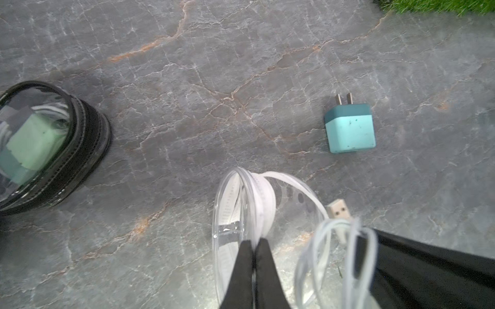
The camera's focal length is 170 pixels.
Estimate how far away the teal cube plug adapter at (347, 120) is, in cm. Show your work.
Real span ≈ 4.6 cm
Edge pixels: (345, 104), (352, 151)
Span in pixels = √((352 - 345)² + (151 - 104)²) = 48 px
Distance from the camera = focal length · real span / span in pixels = 170 · 4.6 / 48 = 16.3 cm
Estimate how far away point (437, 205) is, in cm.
20.5
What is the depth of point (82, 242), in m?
0.159
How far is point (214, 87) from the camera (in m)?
0.196
